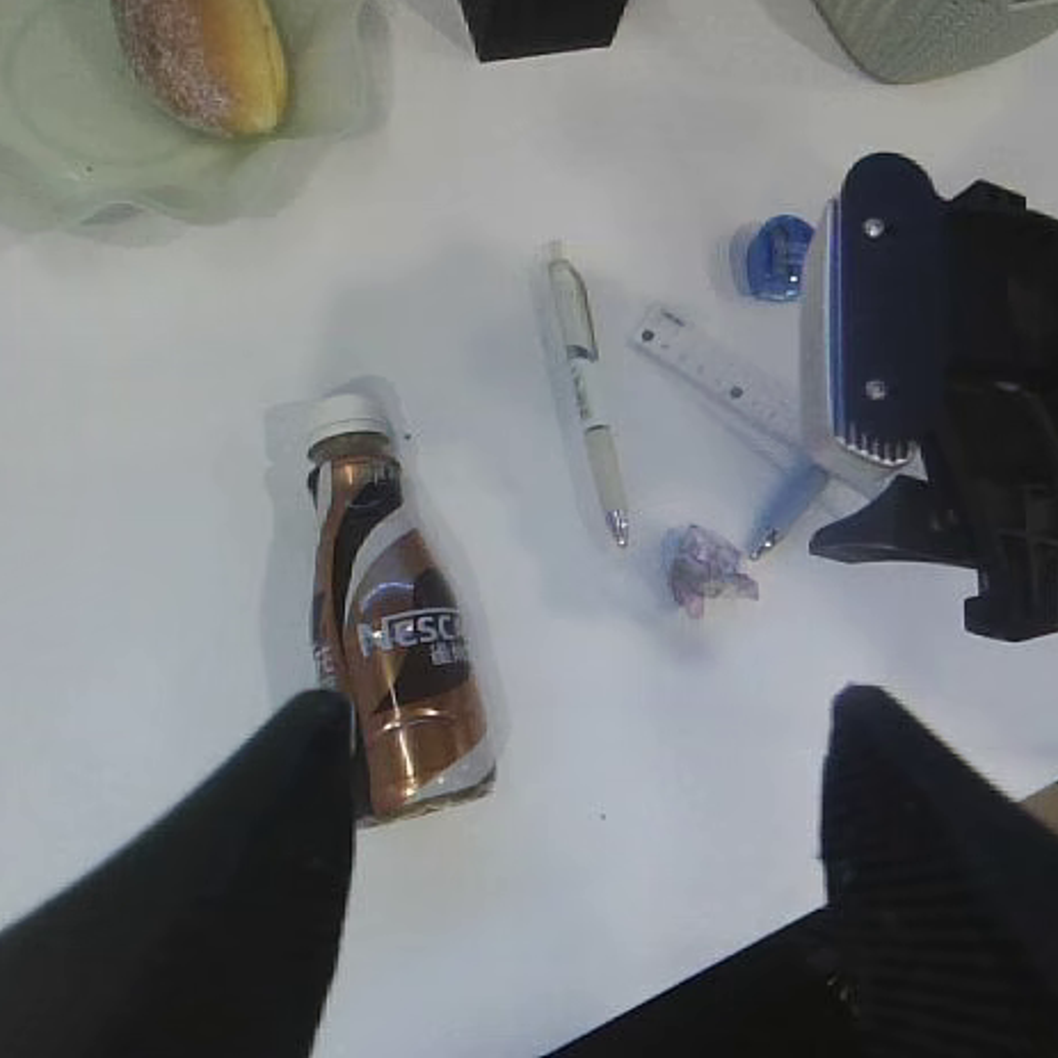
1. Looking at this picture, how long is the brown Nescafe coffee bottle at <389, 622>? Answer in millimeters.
~164 millimeters.
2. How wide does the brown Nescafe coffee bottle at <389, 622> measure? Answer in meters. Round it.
~0.05 meters.
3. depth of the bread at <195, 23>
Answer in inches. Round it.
~18 inches.
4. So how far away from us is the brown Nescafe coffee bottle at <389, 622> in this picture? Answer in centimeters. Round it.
~41 centimeters.
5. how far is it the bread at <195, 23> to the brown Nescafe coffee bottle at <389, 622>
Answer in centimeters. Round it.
~26 centimeters.
